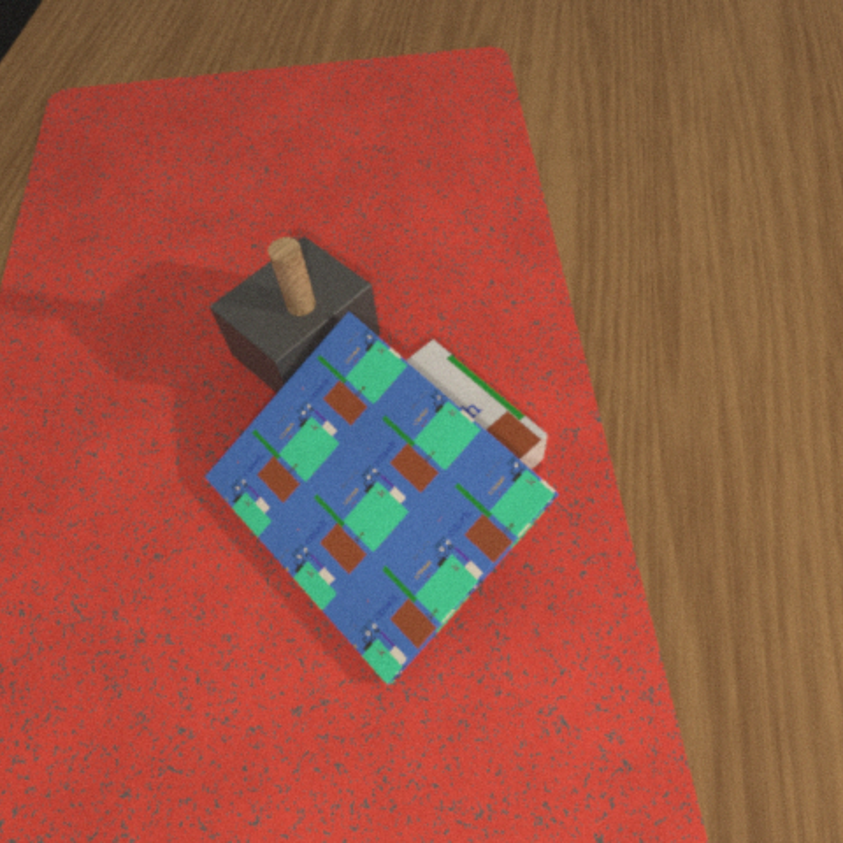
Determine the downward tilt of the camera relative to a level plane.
59 deg

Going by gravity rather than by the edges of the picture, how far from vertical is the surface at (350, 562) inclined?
68 deg

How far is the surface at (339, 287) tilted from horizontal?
0 deg

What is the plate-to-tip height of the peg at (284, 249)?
4 cm

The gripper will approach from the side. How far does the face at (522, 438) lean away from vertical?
90 deg

